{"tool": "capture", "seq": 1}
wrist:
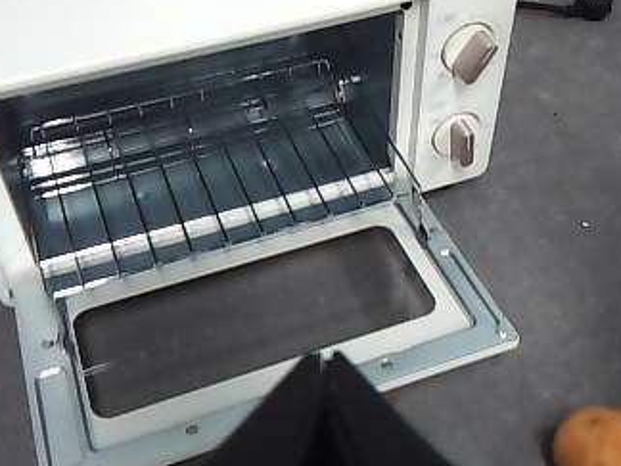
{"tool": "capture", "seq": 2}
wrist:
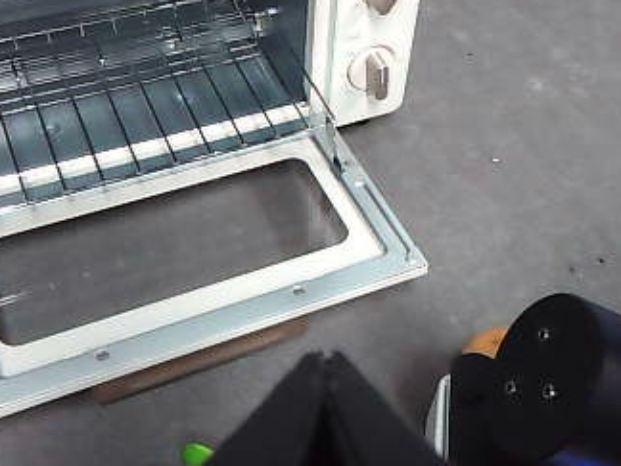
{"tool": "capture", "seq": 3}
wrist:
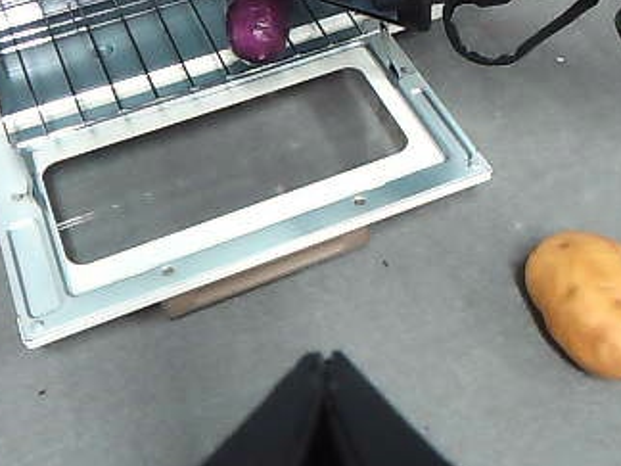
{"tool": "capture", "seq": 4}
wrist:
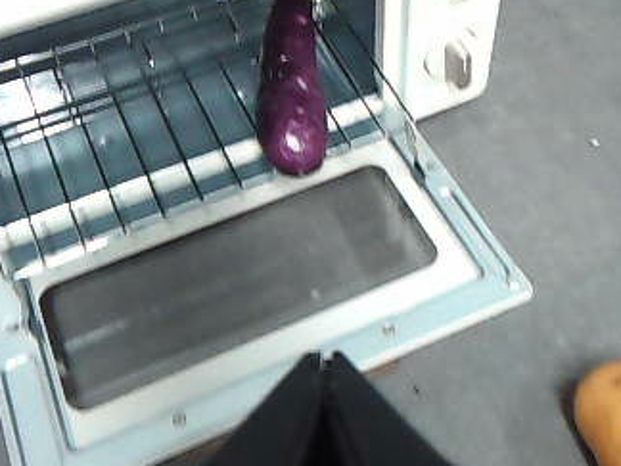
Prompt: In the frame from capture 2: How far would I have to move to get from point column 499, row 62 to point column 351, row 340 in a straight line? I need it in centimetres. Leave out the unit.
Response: 31.9

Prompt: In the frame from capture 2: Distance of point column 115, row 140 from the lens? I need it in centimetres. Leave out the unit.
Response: 61.5

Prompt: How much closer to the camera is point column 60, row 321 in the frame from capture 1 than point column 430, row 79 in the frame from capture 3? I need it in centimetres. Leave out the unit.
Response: 8.7

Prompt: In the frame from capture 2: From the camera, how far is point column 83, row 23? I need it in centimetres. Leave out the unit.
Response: 67.4

